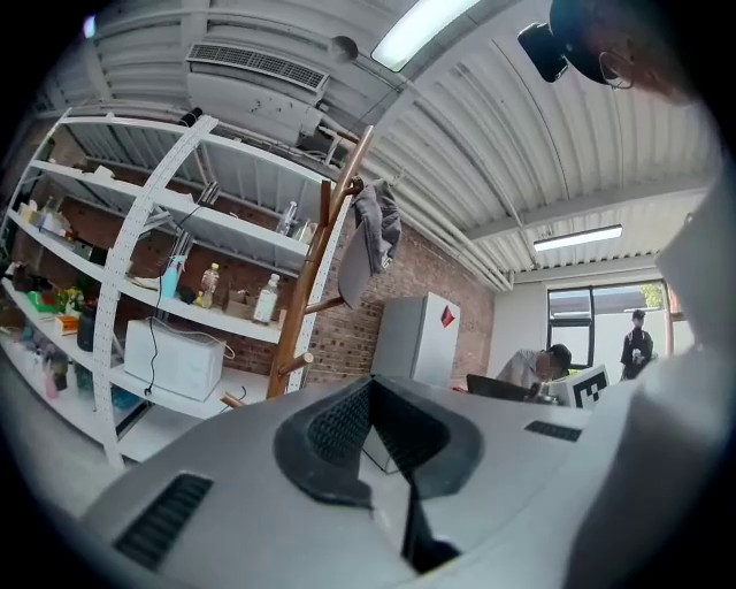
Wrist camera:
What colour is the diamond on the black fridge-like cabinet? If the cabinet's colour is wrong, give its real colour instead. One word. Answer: White
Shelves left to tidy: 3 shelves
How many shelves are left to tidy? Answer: 3 shelves
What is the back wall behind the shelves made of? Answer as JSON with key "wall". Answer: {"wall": "brick"}
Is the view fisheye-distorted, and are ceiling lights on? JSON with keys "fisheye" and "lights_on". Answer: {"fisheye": true, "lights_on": true}
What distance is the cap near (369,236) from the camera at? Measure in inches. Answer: 10.9
